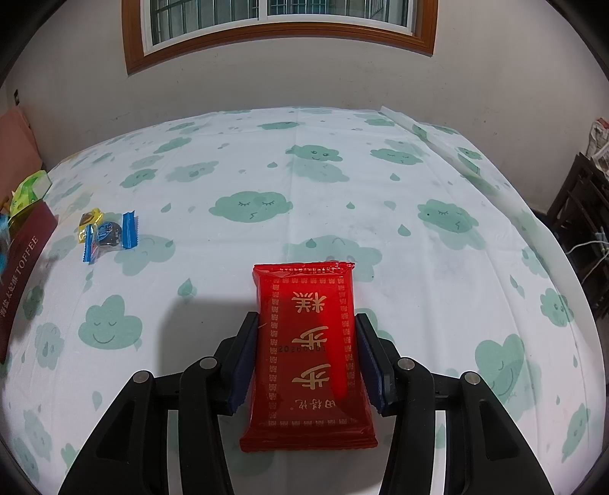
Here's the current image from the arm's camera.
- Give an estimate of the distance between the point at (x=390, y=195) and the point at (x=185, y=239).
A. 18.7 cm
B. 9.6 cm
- A
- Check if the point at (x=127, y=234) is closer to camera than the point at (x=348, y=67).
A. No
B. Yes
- B
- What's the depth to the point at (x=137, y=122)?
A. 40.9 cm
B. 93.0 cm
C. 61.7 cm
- B
